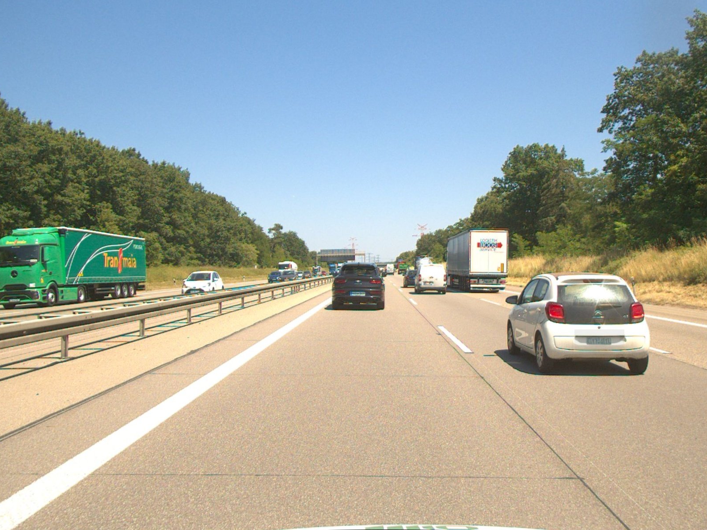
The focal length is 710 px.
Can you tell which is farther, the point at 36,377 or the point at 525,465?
the point at 36,377

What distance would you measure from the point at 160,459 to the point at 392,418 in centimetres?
249

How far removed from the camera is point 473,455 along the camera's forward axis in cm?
586

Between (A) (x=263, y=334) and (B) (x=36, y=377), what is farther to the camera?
(A) (x=263, y=334)

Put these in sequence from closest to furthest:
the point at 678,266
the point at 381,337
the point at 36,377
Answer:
the point at 36,377, the point at 381,337, the point at 678,266

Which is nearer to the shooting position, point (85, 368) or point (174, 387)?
point (174, 387)

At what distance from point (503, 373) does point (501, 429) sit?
145 inches

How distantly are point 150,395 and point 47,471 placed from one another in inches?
127

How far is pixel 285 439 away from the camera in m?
6.48

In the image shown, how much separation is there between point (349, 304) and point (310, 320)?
4221 mm

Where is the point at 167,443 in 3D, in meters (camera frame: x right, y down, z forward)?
(-1.63, 1.49, 6.36)

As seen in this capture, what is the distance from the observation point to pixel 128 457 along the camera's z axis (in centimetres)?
584

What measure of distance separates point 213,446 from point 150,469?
78 cm

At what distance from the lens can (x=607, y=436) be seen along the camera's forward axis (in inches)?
261

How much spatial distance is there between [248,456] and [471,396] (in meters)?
3.49

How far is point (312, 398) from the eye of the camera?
27.5 ft

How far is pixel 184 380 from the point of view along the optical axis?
10019 millimetres

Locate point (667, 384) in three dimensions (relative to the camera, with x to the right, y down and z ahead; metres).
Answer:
(4.26, 1.54, 9.51)

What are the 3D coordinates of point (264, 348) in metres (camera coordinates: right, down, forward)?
(-1.71, 1.53, 13.77)

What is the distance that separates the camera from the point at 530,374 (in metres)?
10.4

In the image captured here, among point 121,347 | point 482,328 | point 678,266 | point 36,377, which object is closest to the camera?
point 36,377

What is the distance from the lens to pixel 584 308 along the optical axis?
921 cm

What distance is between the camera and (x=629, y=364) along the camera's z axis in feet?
29.6
